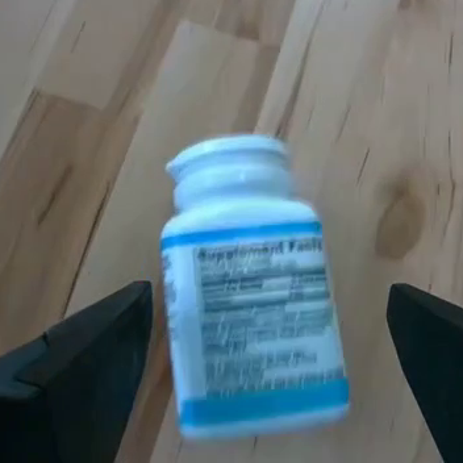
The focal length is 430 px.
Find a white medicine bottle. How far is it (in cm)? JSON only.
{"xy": [251, 299], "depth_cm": 11.6}
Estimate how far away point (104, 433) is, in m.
0.08
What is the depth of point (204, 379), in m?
0.11
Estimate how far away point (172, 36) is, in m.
0.17
